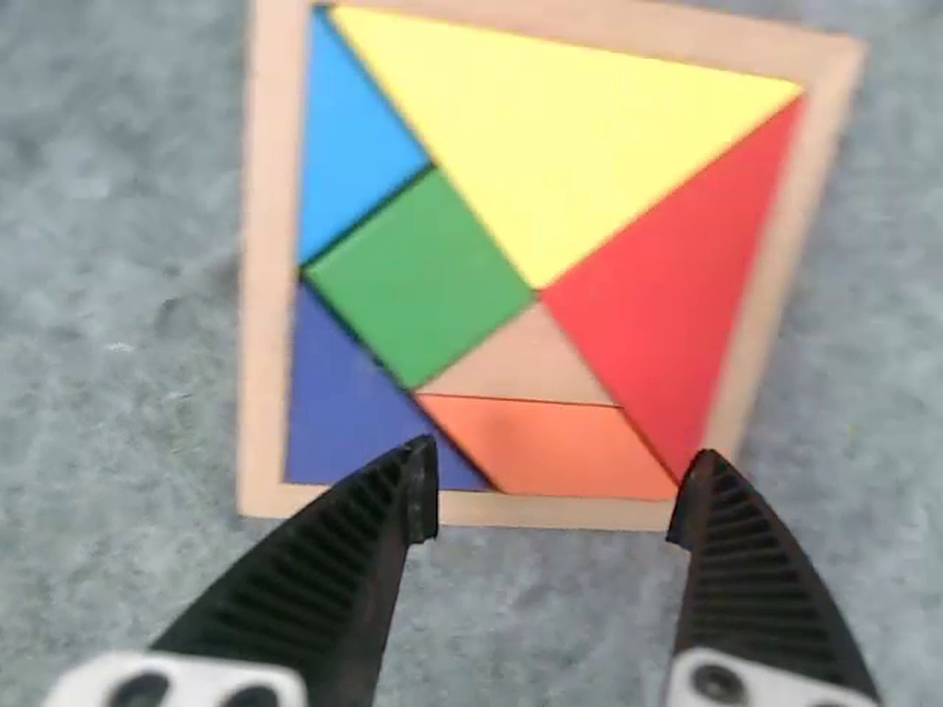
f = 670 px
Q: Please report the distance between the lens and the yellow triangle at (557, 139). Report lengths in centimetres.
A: I'd estimate 15.5 centimetres.
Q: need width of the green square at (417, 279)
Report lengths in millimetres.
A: Something like 40 millimetres.
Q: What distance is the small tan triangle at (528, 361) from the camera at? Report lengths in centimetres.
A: The small tan triangle at (528, 361) sits about 17.5 centimetres away.
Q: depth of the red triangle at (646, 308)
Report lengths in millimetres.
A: The depth is 175 millimetres.
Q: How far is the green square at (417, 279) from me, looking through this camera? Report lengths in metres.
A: I'd say 0.161 metres.
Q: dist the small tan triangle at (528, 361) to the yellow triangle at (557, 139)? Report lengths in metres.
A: Just about 0.056 metres.
